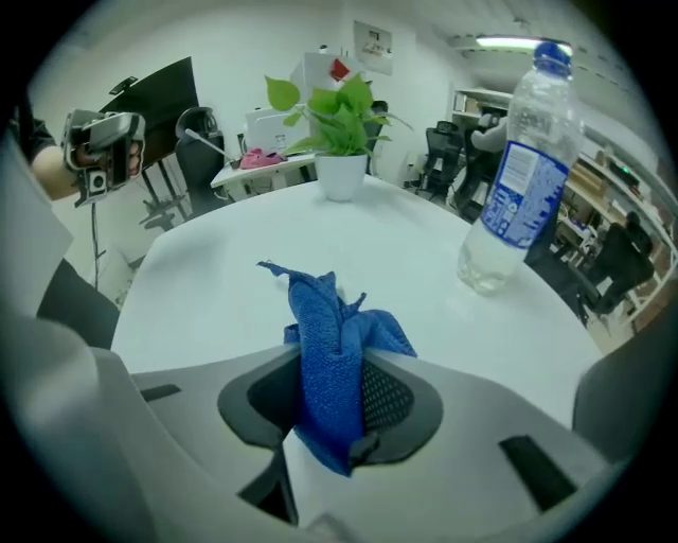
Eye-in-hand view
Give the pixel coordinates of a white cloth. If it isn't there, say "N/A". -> N/A
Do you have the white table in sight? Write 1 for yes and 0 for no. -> 1
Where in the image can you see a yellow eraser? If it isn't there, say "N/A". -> N/A
